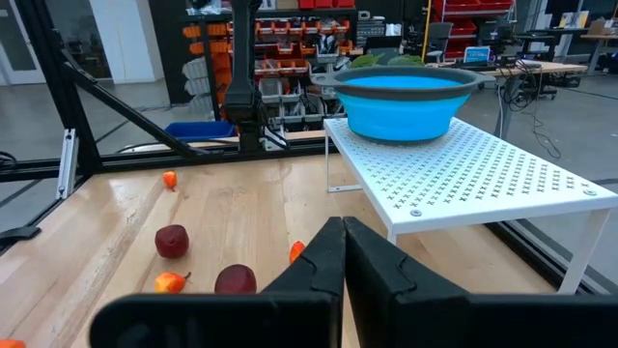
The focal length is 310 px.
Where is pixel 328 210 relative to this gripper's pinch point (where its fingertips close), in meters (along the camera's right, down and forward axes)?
(0.021, 0.040, 0.430)

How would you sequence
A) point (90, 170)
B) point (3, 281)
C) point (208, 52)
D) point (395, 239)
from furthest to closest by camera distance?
1. point (208, 52)
2. point (90, 170)
3. point (3, 281)
4. point (395, 239)

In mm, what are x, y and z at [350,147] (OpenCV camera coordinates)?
(53, -39, 421)

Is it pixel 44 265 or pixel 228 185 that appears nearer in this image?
pixel 44 265

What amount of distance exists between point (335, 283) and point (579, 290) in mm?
416

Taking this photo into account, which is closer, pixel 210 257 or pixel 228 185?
pixel 210 257

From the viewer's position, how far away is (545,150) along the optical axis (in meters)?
2.907

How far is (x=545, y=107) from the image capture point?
4202mm

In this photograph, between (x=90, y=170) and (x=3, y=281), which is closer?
(x=3, y=281)

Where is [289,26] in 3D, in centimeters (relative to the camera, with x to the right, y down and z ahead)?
(-14.6, -103.3, 215.1)

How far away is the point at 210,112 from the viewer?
2.819 m

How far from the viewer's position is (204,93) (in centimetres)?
270.4

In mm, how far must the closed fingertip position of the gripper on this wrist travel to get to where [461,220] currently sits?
203

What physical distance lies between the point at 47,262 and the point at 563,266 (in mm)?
673

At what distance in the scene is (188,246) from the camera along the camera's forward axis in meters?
0.464

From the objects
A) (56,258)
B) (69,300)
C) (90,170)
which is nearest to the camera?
(69,300)

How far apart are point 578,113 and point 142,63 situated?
238.95 inches

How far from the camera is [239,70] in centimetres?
68.0

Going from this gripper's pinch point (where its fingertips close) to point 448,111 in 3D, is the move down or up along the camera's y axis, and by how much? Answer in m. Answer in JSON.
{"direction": "up", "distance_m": 0.098}

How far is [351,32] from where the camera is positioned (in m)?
2.256

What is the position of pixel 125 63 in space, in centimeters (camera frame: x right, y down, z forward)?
(-282.7, -172.2, 472.8)

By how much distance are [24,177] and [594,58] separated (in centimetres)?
696.3

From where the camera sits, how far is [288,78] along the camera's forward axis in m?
2.334

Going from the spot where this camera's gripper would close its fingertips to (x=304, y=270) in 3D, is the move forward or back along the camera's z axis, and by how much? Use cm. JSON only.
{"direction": "back", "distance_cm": 4.2}

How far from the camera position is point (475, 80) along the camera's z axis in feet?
1.264

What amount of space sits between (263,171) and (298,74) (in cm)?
173.2

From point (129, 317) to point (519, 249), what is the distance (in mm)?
490
